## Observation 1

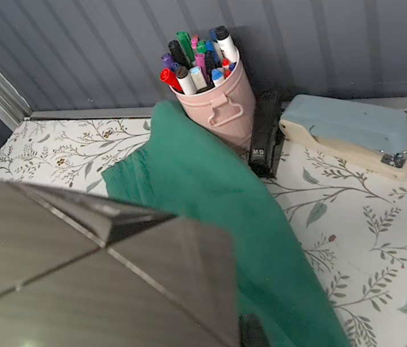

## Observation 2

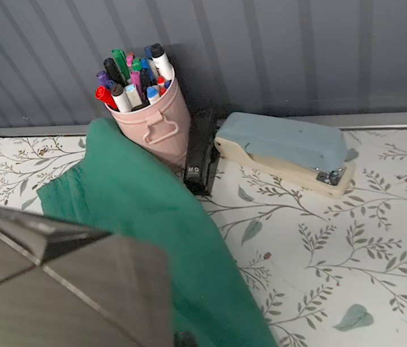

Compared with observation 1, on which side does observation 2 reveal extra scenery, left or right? right
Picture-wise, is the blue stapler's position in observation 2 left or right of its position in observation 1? left
